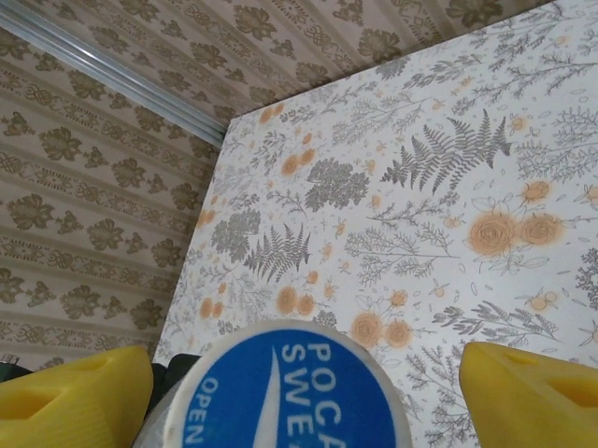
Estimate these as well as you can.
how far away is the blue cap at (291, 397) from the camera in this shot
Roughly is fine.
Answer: 70 millimetres
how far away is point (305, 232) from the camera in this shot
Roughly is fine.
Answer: 553 millimetres
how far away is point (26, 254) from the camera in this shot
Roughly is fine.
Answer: 660 millimetres
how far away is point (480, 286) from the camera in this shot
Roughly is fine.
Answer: 351 millimetres
